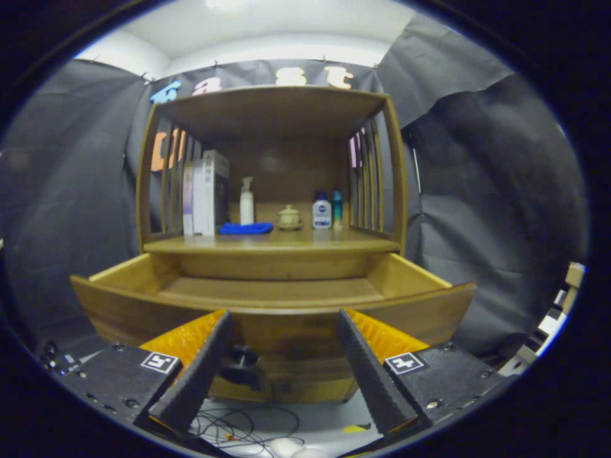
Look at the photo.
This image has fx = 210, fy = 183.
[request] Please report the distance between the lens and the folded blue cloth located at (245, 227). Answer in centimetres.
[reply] roughly 55.5 centimetres
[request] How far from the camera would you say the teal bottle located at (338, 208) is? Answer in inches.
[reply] roughly 27.0 inches
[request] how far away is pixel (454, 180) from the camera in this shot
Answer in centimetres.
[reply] roughly 72.2 centimetres
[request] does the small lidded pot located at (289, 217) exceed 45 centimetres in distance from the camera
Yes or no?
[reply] yes
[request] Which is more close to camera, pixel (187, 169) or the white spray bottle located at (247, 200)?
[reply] pixel (187, 169)
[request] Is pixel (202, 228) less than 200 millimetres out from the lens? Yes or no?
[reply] no
